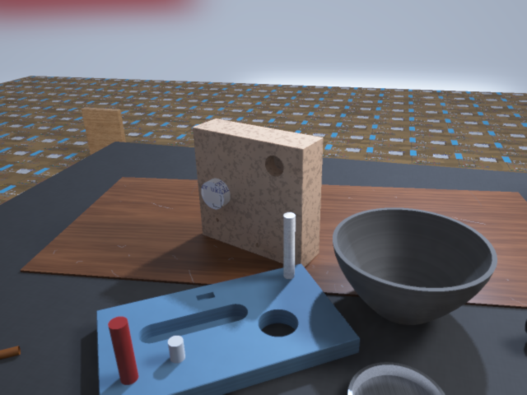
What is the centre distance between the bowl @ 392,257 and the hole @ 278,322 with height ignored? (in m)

0.113 metres

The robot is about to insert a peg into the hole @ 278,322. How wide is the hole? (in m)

0.031 metres

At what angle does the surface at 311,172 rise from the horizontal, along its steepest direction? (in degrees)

90 degrees

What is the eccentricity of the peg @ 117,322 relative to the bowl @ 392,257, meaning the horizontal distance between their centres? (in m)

0.225 metres

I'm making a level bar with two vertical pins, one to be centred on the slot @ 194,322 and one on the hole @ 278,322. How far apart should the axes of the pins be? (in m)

0.064 metres

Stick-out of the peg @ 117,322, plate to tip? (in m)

0.047 metres

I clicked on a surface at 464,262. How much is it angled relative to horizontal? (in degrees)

62 degrees

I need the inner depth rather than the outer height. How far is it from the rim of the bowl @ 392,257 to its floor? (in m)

0.057 metres

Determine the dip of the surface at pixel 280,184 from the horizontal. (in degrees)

90 degrees

